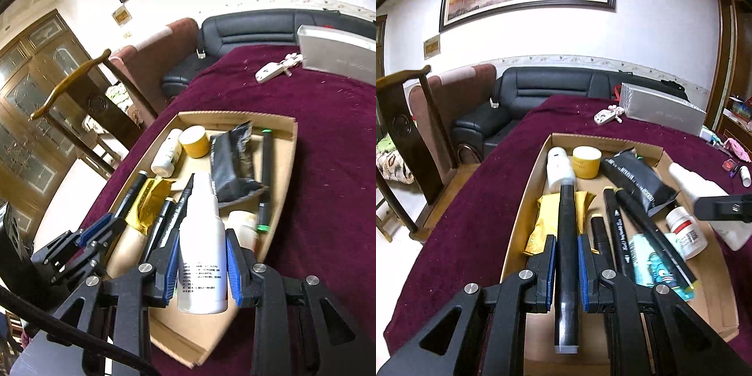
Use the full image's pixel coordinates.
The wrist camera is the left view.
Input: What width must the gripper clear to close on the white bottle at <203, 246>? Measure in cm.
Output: roughly 2.7 cm
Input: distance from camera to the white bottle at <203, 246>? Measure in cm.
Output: roughly 9.6 cm
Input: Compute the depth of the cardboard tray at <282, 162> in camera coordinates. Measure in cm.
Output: roughly 20.7 cm
